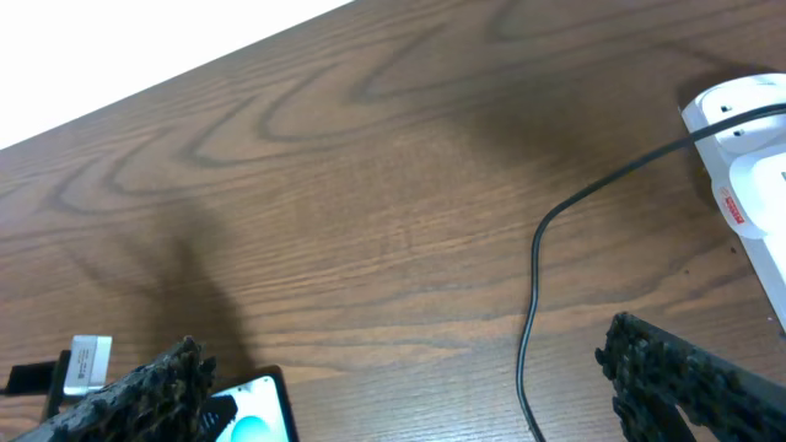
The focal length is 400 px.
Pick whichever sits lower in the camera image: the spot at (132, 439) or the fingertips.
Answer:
In the camera image, the spot at (132, 439) appears lower than the fingertips.
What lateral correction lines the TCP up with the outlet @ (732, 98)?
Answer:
Something like 22.8 centimetres right.
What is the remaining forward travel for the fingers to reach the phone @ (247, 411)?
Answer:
Estimated 16.9 centimetres.
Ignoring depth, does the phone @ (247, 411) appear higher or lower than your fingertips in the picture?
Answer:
The phone @ (247, 411) is lower in the picture.
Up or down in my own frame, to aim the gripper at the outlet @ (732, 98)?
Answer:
It's up.
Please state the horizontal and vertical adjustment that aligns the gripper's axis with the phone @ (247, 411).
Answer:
Shift 12.4 centimetres left and 22.2 centimetres down.
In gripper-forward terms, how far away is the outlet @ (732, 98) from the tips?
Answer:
That'd be 20.3 centimetres.
